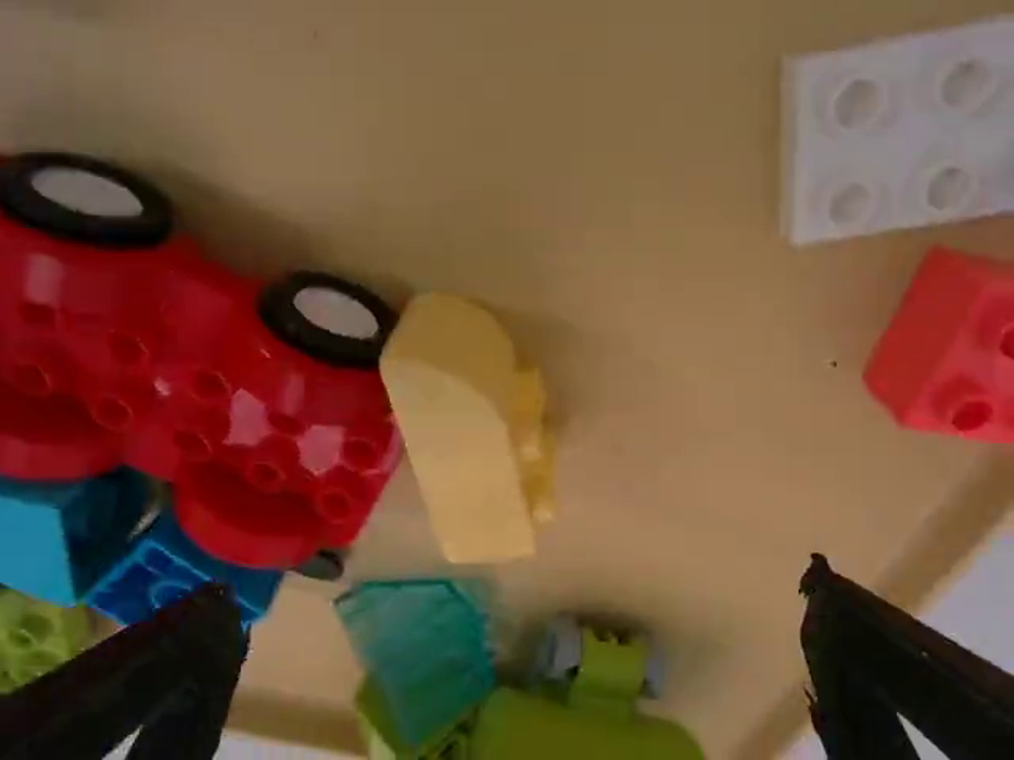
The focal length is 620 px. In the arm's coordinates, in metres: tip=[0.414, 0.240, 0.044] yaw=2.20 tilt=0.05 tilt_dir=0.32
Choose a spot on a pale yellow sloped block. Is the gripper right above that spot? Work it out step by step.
Pale yellow sloped block: pixel (460, 436)
Spot straight below the gripper: (525, 490)
Gap right in the picture: about -0.011 m
Gap up in the picture: about 0.012 m
Picture right, in the arm's axes = (cos(yaw), sin(yaw)) = (cos(2.20), sin(2.20)) = (-0.589, 0.808)
Picture up, in the arm's axes = (-sin(yaw), cos(yaw)) = (-0.808, -0.589)
Move = gap right * picture right + gap up * picture up = -0.011 * (-0.589, 0.808) + 0.012 * (-0.808, -0.589) = (-0.003, -0.016) m
New position = tip + move = (0.414, 0.240) + (-0.003, -0.016) = (0.411, 0.224) m
Length of the move = sqrt((-0.003)^2 + (-0.016)^2) = 0.016 m
Lined up (within 0.02 m)? 0.016 < 0.02, so yes
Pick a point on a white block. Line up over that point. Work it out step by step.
White block: pixel (902, 127)
Spot straight below the gripper: (525, 490)
Gap right in the picture: about 0.067 m
Gap up in the picture: about 0.064 m
Picture right, in the arm's axes = (cos(yaw), sin(yaw)) = (cos(2.20), sin(2.20)) = (-0.589, 0.808)
Picture up, in the arm's axes = (-sin(yaw), cos(yaw)) = (-0.808, -0.589)
Move = gap right * picture right + gap up * picture up = 0.067 * (-0.589, 0.808) + 0.064 * (-0.808, -0.589) = (-0.091, 0.016) m
New position = tip + move = (0.414, 0.240) + (-0.091, 0.016) = (0.323, 0.256) m
Length of the move = sqrt((-0.091)^2 + 0.016^2) = 0.092 m
Lined up already (within 0.02 m)? 0.092 >= 0.02, so no
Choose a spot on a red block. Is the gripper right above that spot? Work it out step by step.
Red block: pixel (953, 347)
Spot straight below the gripper: (525, 490)
Gap right in the picture: about 0.082 m
Gap up in the picture: about 0.026 m
Picture right, in the arm's axes = (cos(yaw), sin(yaw)) = (cos(2.20), sin(2.20)) = (-0.589, 0.808)
Picture up, in the arm's axes = (-sin(yaw), cos(yaw)) = (-0.808, -0.589)
Move = gap right * picture right + gap up * picture up = 0.082 * (-0.589, 0.808) + 0.026 * (-0.808, -0.589) = (-0.069, 0.051) m
New position = tip + move = (0.414, 0.240) + (-0.069, 0.051) = (0.345, 0.291) m
Length of the move = sqrt((-0.069)^2 + 0.051^2) = 0.086 m
Lined up (within 0.02 m)? 0.086 >= 0.02, so no
